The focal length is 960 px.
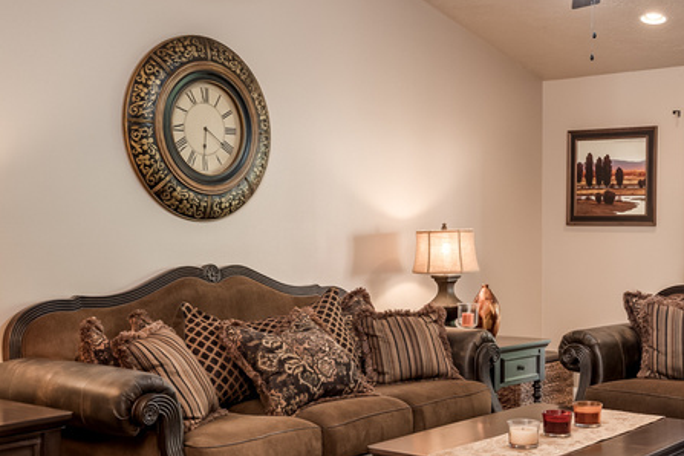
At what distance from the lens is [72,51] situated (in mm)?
4260

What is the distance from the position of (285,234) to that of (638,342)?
1.99 meters

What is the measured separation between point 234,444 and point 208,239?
1.46 metres

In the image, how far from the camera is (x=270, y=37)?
199 inches

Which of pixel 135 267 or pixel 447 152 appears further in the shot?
pixel 447 152

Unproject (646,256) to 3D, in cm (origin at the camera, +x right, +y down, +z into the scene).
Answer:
(214, 20, 659)

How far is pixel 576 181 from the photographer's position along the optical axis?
7.00 meters

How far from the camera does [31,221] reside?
4.12 metres

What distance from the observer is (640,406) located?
451 centimetres

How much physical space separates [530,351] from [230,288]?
6.23ft

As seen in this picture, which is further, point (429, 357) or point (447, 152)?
point (447, 152)

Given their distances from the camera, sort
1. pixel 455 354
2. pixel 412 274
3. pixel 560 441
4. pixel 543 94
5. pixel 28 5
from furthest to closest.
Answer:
pixel 543 94, pixel 412 274, pixel 455 354, pixel 28 5, pixel 560 441

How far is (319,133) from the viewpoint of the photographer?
5.32m

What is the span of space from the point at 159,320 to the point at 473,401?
1.55 meters

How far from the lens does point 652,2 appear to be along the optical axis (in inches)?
216

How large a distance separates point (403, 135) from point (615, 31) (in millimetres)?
1533

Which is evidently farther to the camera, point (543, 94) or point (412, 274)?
point (543, 94)

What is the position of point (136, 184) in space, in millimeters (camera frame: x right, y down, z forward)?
(-917, -196, 4484)

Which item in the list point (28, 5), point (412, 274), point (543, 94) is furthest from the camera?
point (543, 94)

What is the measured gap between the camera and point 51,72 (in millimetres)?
4192

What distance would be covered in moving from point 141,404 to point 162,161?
1526 mm

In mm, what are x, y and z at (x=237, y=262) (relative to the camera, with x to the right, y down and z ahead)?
(-512, 174, 4910)

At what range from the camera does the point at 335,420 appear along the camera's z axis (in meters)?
4.00
